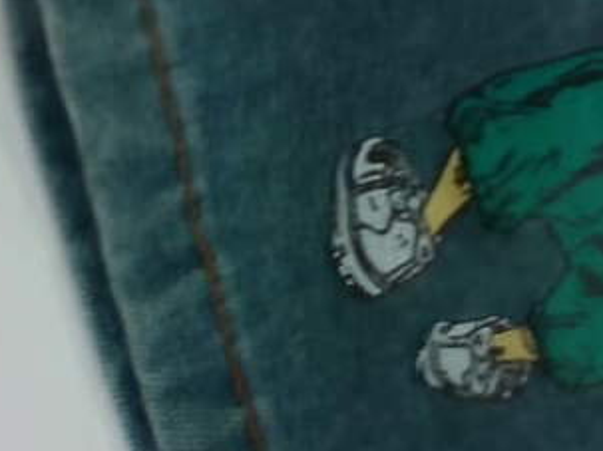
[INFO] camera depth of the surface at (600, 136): 21.9 centimeters
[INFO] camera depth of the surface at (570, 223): 21.6 centimeters
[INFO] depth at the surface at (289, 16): 19.0 centimeters
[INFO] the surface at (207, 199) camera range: 18.2 centimeters
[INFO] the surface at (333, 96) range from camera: 19.4 centimeters
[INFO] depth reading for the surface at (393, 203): 19.9 centimeters
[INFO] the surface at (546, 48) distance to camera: 21.4 centimeters
